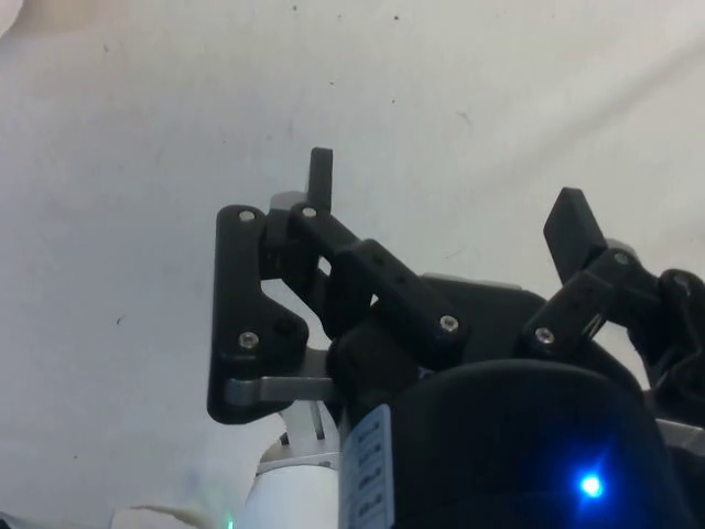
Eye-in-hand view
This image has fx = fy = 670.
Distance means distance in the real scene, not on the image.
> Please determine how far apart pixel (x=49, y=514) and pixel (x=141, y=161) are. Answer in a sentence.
A straight line from pixel (x=49, y=514) to pixel (x=141, y=161) would be 50.3 cm long.
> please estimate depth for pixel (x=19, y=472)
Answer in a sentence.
From where the picture was taken, pixel (x=19, y=472) is about 73.6 cm away.
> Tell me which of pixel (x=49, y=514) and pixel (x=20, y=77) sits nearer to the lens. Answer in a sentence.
For pixel (x=49, y=514) versus pixel (x=20, y=77), closer to the camera is pixel (x=20, y=77).
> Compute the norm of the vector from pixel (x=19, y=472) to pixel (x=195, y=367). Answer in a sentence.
The 3D distance between pixel (x=19, y=472) and pixel (x=195, y=367) comes to 25.7 cm.
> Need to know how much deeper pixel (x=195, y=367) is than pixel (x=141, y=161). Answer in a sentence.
The camera's distance to pixel (x=195, y=367) is greater than its distance to pixel (x=141, y=161) by 15.0 cm.
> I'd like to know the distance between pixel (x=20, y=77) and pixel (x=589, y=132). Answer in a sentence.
distance from pixel (x=20, y=77) to pixel (x=589, y=132) is roughly 41.6 cm
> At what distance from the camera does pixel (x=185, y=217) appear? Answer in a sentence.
The distance between the lens and pixel (x=185, y=217) is 54.2 cm.
